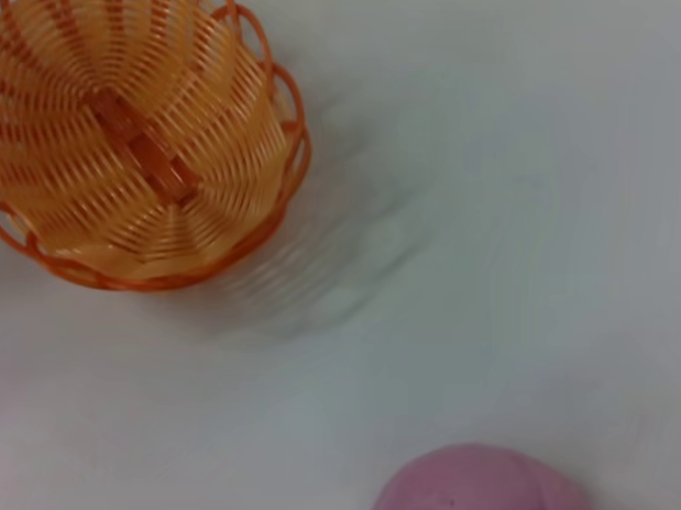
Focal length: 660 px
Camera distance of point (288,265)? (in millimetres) around 262 mm
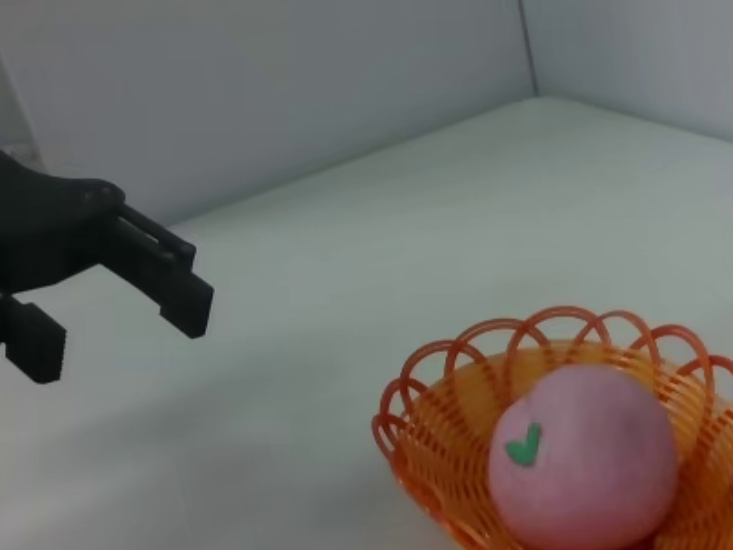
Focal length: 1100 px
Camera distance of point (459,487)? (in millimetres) around 424 mm
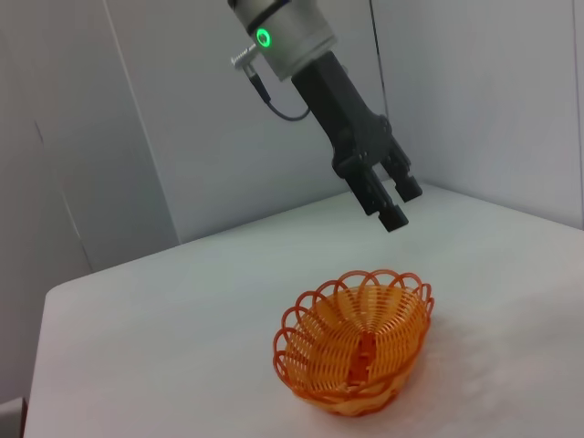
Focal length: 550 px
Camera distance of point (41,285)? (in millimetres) around 1245 mm
